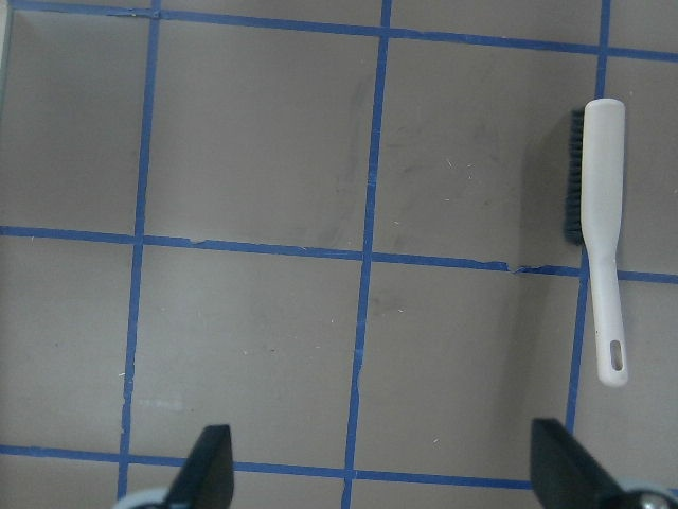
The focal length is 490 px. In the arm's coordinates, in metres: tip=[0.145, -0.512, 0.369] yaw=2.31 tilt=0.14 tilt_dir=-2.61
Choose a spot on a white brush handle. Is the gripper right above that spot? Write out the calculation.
White brush handle: at (604, 113)
Where the gripper would land: (346, 320)
Offset right in the picture ~ 0.251 m
Offset up in the picture ~ 0.199 m
Picture right, in the arm's axes = (cos(yaw), sin(yaw)) = (cos(2.31), sin(2.31)) = (-0.674, 0.739)
Picture up, in the arm's axes = (-sin(yaw), cos(yaw)) = (-0.739, -0.674)
Move = offset right * picture right + offset up * picture up = 0.251 * (-0.674, 0.739) + 0.199 * (-0.739, -0.674) = (-0.316, 0.051) m
Target = tip + move = (0.145, -0.512) + (-0.316, 0.051) = (-0.171, -0.461) m
Distance to move = sqrt((-0.316)**2 + 0.051**2) = 0.320 m
Lined up (within 0.02 m)? 0.320 >= 0.02, so no
